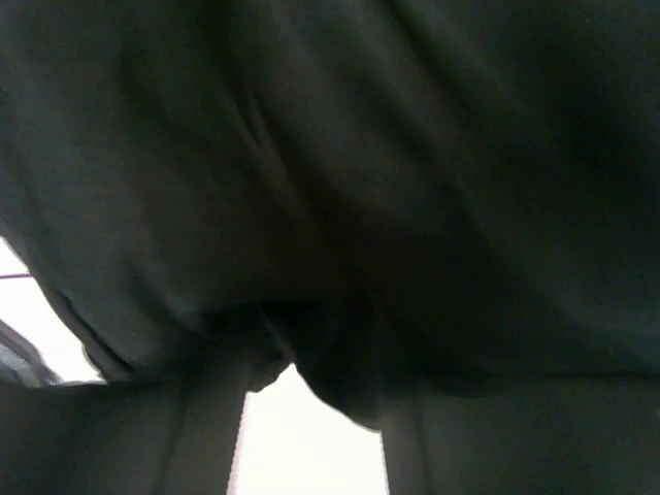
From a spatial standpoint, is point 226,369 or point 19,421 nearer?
point 19,421

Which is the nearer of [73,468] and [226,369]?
[73,468]

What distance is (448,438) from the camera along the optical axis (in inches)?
2.16

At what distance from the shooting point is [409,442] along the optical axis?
0.249ft

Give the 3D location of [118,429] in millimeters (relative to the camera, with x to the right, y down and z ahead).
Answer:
(-28, 23, 53)

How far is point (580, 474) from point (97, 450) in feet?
0.184

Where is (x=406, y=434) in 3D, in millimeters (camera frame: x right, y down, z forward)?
(15, 36, 79)

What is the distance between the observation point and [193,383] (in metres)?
0.080

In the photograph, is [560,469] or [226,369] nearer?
[560,469]

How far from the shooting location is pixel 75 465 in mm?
49

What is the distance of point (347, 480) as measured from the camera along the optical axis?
371mm

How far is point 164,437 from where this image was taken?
0.066 meters

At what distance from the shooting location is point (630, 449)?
3.1 cm

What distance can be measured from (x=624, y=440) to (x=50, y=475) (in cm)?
5.7

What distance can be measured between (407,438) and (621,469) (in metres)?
0.054

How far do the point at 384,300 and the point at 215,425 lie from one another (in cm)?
6.0

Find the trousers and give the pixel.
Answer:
(361,155)

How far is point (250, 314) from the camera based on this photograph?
5.03 inches
